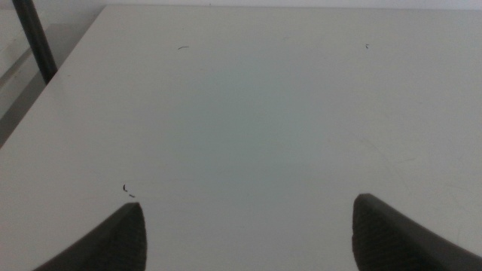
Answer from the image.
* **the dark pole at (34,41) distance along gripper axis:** 11.8 inches
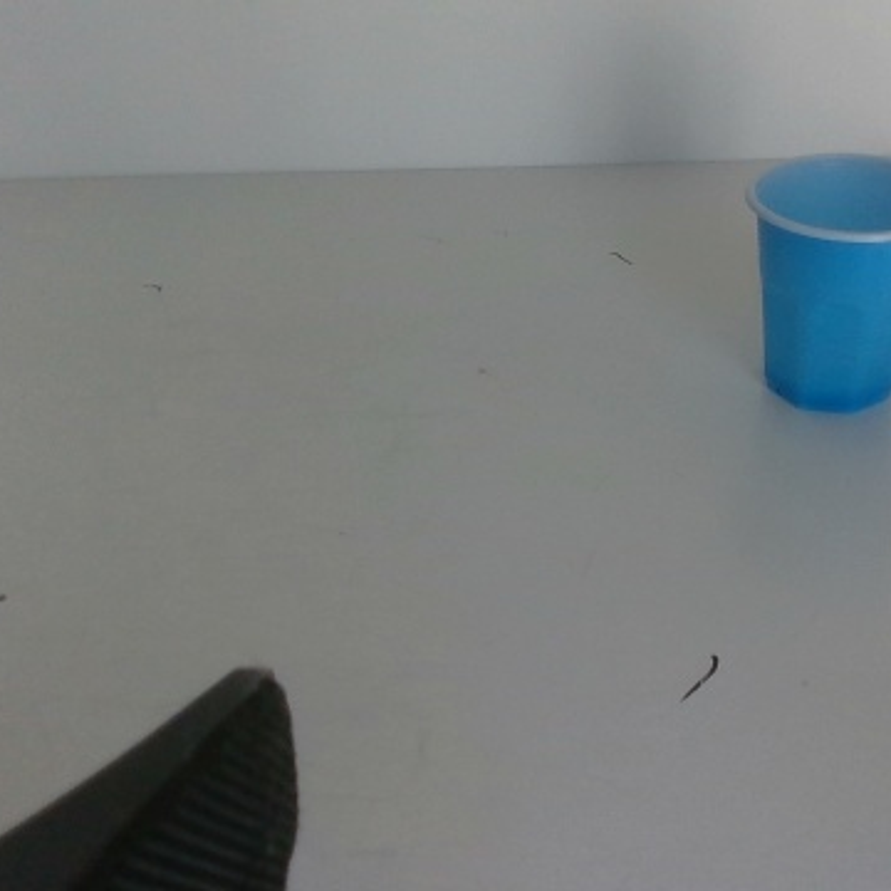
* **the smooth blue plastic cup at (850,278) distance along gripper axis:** 10.8 inches
